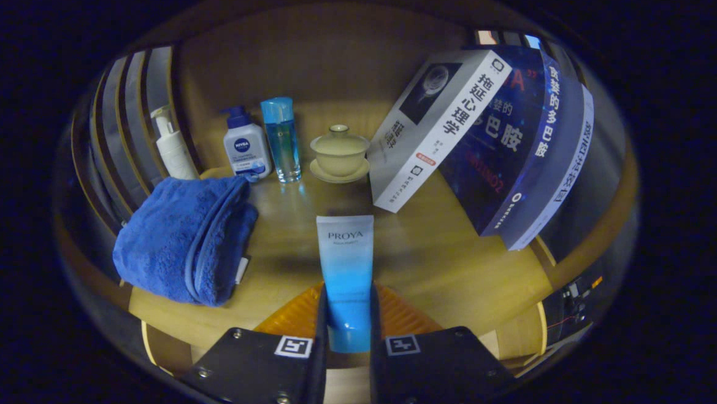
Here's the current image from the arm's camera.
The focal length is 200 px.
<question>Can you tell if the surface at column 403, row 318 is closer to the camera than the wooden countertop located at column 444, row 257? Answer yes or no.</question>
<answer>yes</answer>
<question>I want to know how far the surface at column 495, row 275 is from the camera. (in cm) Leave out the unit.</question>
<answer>16.5</answer>
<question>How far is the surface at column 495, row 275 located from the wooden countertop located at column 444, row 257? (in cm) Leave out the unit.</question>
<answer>6.7</answer>
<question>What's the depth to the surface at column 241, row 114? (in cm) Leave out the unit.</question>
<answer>21.9</answer>
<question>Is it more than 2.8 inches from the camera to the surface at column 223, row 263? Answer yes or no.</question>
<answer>yes</answer>
